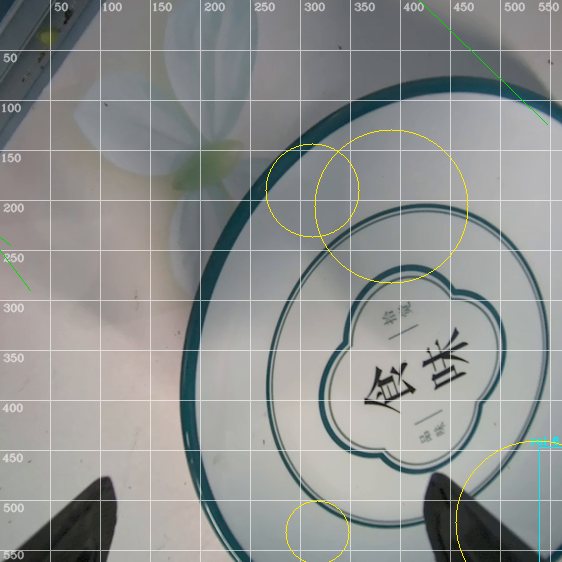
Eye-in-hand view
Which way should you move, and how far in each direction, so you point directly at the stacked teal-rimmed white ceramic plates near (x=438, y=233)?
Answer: Approximately 0.070 meters to the right and 0.056 meters up.
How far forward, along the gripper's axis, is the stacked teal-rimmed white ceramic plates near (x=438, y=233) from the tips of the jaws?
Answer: I'd say 0.063 meters.
